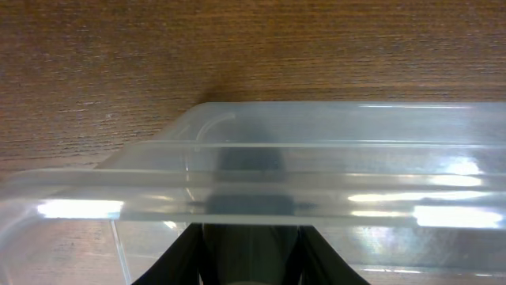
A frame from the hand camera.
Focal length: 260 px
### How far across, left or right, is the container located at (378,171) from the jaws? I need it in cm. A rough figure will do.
7 cm right to line up with the container.

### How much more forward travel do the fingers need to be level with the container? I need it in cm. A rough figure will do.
5 cm.

